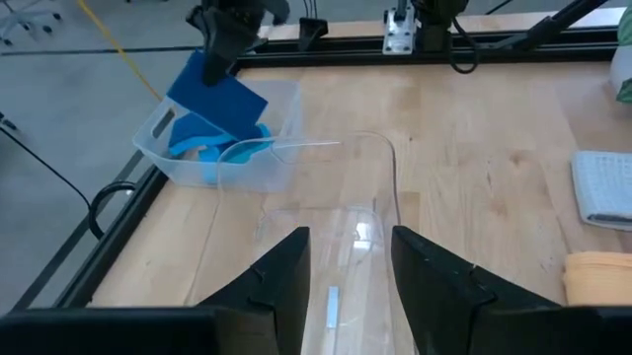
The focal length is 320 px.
Where is the orange cloth at [597, 275] relative to my fingertips, in my own frame?
Options: left by 22 centimetres, up by 11 centimetres, forward by 13 centimetres | right by 22 centimetres, up by 11 centimetres, forward by 13 centimetres | left by 22 centimetres, down by 11 centimetres, forward by 13 centimetres | right by 22 centimetres, down by 11 centimetres, forward by 13 centimetres
-> right by 22 centimetres, down by 11 centimetres, forward by 13 centimetres
